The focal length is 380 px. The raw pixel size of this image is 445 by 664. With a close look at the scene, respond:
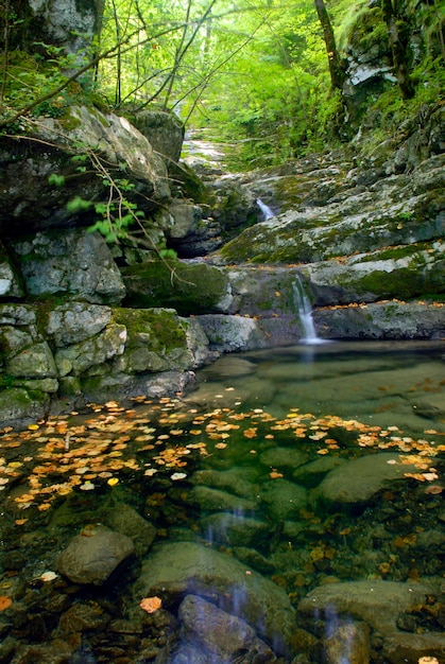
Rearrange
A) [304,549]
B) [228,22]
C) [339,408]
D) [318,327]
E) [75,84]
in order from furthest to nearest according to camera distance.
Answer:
[228,22] > [318,327] > [75,84] > [339,408] > [304,549]

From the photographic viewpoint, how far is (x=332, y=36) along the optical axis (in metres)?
16.3

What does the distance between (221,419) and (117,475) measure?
1.72m

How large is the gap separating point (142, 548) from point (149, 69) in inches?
408

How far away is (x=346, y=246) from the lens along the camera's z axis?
11.7m

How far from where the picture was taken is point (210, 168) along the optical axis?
66.1 feet

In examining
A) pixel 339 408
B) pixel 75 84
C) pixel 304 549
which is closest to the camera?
pixel 304 549

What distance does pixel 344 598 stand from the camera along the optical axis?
2342mm

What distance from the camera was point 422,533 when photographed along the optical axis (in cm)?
284

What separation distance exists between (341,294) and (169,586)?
8976 mm

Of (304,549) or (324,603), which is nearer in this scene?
(324,603)

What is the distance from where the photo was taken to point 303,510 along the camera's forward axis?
323 cm

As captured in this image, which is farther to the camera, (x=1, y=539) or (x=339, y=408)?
(x=339, y=408)

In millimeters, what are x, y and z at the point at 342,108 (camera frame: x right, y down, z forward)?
(5455, -10163, 17500)

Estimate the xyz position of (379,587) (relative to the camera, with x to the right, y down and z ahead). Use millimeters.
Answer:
(988, 1606, 2420)

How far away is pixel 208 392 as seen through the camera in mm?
6258

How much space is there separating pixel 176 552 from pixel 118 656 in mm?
768

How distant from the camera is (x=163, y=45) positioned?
29.9 feet

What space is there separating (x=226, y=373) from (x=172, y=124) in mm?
7490

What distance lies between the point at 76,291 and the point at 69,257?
2.13 ft

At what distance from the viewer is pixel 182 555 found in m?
2.73

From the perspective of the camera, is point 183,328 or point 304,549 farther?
point 183,328

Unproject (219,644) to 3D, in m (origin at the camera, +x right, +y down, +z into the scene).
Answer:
(-0.02, 1.69, 2.07)
